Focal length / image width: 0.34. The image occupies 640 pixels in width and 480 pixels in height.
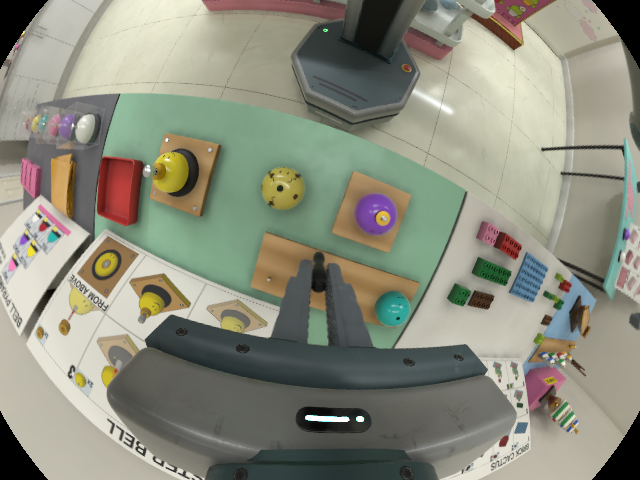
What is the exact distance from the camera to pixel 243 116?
26.6cm

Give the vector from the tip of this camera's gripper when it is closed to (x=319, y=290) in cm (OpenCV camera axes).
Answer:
(0.1, 0.9, -3.3)

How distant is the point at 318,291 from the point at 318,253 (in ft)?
0.253

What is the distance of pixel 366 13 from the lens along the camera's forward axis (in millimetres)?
456

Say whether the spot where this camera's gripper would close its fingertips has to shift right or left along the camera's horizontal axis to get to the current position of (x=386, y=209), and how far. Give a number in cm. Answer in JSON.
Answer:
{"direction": "right", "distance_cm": 8.0}

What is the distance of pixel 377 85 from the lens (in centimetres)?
73.2

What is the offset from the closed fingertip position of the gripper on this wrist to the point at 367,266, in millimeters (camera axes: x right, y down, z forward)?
(70, 7, 105)

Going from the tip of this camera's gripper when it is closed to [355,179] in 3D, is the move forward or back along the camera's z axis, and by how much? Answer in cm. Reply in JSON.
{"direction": "forward", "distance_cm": 7.3}

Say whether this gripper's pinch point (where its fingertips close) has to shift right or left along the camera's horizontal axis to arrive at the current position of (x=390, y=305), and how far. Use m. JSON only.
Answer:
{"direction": "right", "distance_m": 0.103}

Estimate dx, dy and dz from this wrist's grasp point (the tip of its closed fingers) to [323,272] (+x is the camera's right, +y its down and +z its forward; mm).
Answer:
(4, -3, -15)

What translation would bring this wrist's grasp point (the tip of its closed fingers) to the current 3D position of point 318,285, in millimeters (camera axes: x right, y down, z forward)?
(0, 5, -34)

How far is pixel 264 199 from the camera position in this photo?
0.280m

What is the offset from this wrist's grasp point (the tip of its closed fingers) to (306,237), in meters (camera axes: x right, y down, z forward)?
(-0.018, -0.035, 0.102)

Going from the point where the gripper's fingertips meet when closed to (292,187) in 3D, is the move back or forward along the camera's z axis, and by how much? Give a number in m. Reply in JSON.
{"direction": "forward", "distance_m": 0.058}

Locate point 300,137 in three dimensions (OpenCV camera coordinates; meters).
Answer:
(-0.027, -0.140, 0.275)

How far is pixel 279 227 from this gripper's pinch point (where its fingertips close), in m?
0.123

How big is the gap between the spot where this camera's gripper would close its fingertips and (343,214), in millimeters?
112

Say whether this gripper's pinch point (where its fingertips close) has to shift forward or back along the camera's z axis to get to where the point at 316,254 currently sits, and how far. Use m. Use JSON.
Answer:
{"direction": "forward", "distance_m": 0.038}
